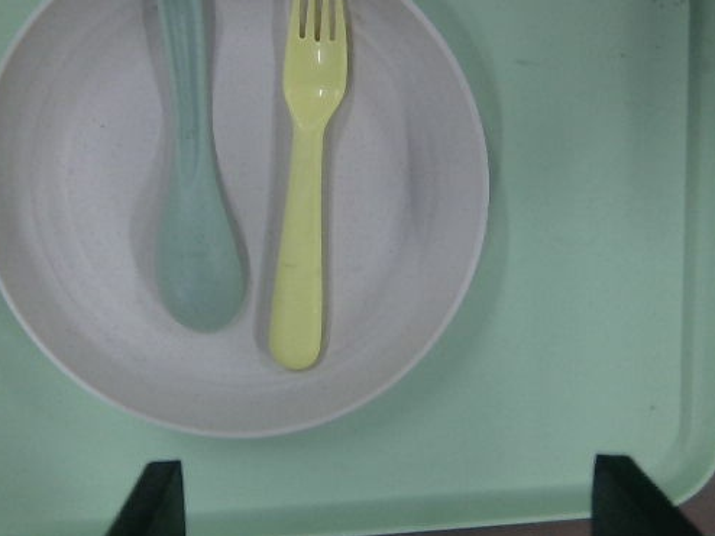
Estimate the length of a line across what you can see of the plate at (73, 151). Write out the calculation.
Real size ≈ 19.9 cm
Opposite edges: (1, 63), (461, 294)
Apparent size = sqrt((461 - 1)^2 + (294 - 63)^2) = 515 px
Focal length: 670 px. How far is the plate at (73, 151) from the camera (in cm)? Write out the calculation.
Depth = focal length * real size / apparent size = 670 * 19.9 / 515 = 25.9 cm
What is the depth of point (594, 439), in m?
0.309
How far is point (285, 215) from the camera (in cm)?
28.1
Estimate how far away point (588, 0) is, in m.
0.276
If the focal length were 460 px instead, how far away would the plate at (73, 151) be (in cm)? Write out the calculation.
Depth = focal length * real size / apparent size = 460 * 19.9 / 515 = 17.8 cm
